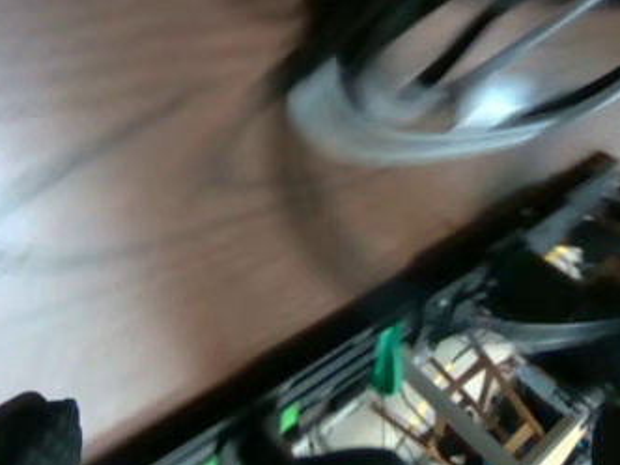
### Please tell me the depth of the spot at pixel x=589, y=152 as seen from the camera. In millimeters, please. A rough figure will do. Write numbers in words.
Five hundred seventy-eight millimetres.

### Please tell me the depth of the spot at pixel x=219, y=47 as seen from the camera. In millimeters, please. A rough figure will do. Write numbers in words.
Two hundred twenty-nine millimetres.

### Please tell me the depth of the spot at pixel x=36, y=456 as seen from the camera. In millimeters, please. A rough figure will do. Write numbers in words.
Ninety-four millimetres.

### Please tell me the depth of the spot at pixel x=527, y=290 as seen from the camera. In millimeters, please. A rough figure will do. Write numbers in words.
Four hundred sixty-five millimetres.

